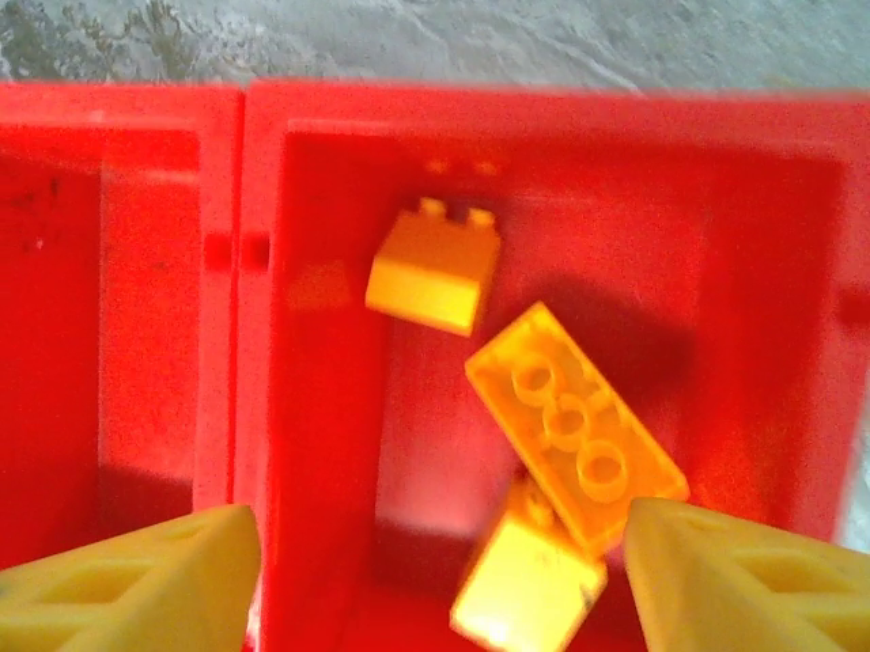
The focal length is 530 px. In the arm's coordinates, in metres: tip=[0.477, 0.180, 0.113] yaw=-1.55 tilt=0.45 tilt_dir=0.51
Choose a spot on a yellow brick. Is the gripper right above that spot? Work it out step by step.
Yellow brick: at (530, 591)
Spot straight below the gripper: (499, 417)
Offset right in the picture ~ 0.012 m
Offset up in the picture ~ -0.043 m
Picture right, in the arm's axes = (cos(yaw), sin(yaw)) = (cos(-1.55), sin(-1.55)) = (0.021, -1.000)
Picture up, in the arm's axes = (-sin(yaw), cos(yaw)) = (1.000, 0.021)
Move = offset right * picture right + offset up * picture up = 0.012 * (0.021, -1.000) + (-0.043) * (1.000, 0.021) = (-0.043, -0.013) m
Goal = tip + move = (0.477, 0.180) + (-0.043, -0.013) = (0.434, 0.167) m
Distance to move = sqrt((-0.043)**2 + (-0.013)**2) = 0.045 m
Lined up (within 0.02 m)? 0.045 >= 0.02, so no
